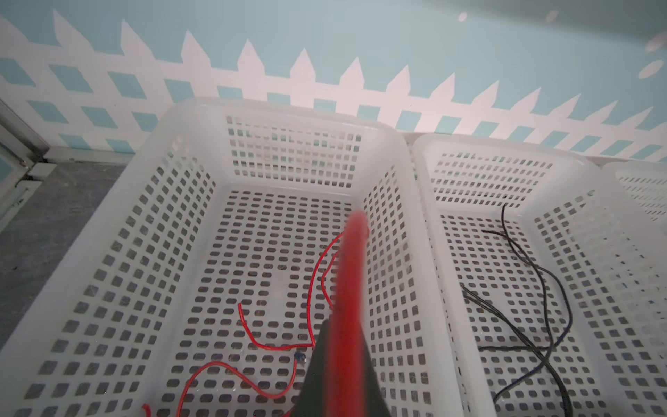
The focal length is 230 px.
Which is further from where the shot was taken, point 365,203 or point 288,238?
point 365,203

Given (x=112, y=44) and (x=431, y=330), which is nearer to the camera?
(x=431, y=330)

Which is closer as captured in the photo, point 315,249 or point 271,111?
point 271,111

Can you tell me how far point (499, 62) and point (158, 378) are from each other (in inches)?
18.22

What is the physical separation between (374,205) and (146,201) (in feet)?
0.76

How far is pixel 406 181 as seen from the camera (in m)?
0.24

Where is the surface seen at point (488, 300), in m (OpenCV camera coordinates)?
(0.189, 0.117, 0.292)

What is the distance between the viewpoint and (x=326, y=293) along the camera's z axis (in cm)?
26.5

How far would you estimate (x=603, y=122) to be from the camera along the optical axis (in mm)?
342

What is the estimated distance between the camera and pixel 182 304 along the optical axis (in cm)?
23.6

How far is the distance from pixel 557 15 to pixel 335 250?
334 millimetres

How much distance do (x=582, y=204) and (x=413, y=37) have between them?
304 millimetres

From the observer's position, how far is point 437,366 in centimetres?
15.6

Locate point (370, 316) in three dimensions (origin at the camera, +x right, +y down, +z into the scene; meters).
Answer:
(0.035, 0.114, 0.246)

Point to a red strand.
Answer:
[348,289]

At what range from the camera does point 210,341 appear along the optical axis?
225mm

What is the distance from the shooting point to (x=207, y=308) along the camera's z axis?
240mm

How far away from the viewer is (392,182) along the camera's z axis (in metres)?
0.26
